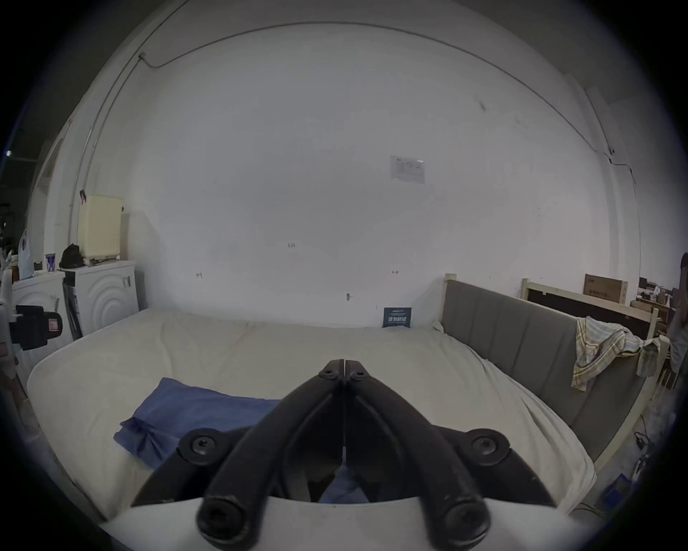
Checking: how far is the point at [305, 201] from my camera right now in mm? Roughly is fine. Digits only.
1110
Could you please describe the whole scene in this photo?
A black gripper points over a bed covered with a pale sheet, with a folded blue cloth lying on it. A plain white wall rises behind the bed, with a sheet of paper stuck to it. White appliances stand on the left, and a grey padded headboard with a checked cloth draped near its end is on the right.
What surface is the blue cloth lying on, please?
A bed with a pale sheet.
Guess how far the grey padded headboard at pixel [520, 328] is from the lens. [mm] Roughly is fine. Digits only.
511
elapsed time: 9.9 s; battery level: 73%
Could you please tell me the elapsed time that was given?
9.9 s
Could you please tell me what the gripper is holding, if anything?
It doesn't appear to be holding anything.
